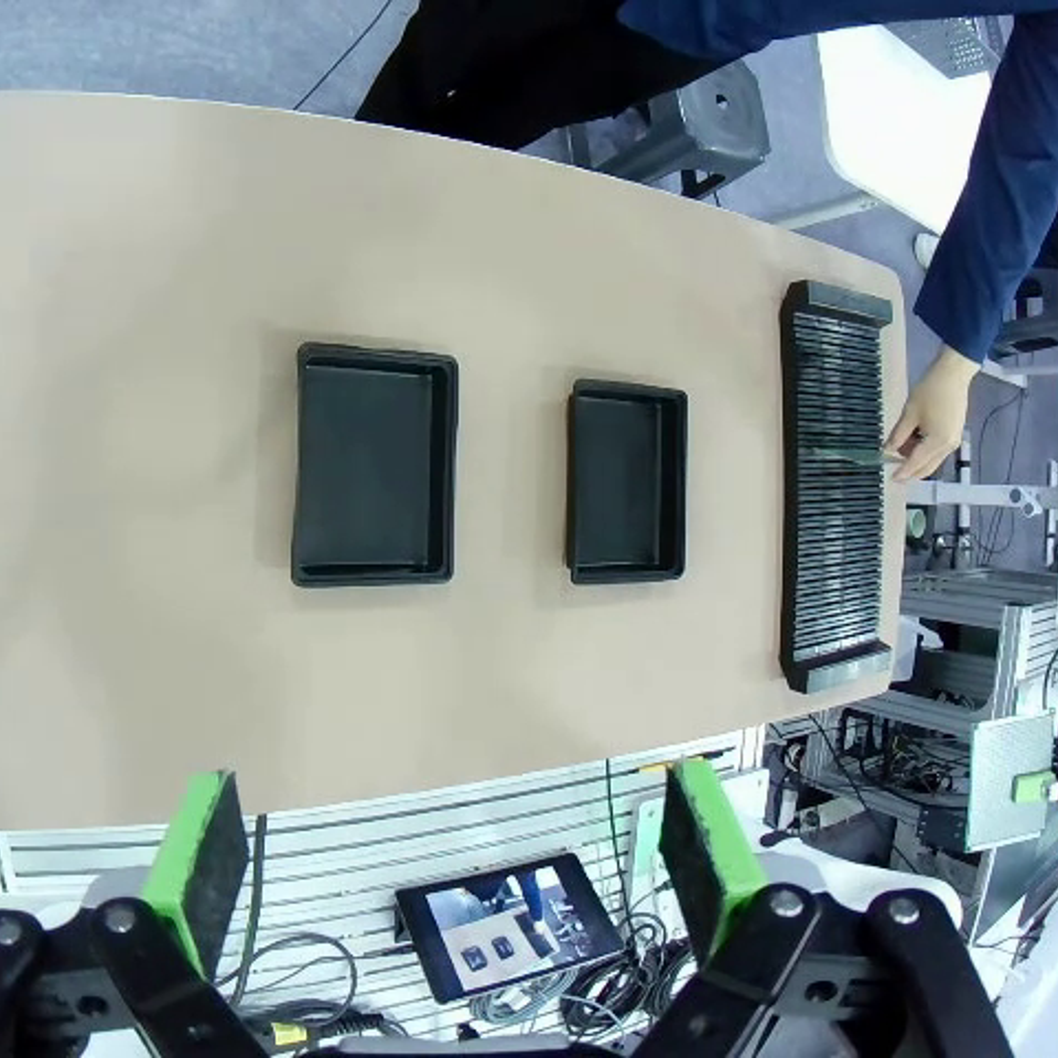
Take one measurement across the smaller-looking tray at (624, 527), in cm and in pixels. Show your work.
Actual span ≈ 18.8 cm
Edge pixels: (625, 581), (629, 385)
Span in the image = √((629 − 625)² + (581 − 385)²) = 196 px
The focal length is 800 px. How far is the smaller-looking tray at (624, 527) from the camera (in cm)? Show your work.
Depth = focal length × actual span / span in the image = 800 × 18.8 / 196 = 76.7 cm
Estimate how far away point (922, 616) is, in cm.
182.0
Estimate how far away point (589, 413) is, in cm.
74.5
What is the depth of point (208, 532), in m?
0.60
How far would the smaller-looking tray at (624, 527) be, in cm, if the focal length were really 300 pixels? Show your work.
Depth = focal length × actual span / span in the image = 300 × 18.8 / 196 = 28.8 cm
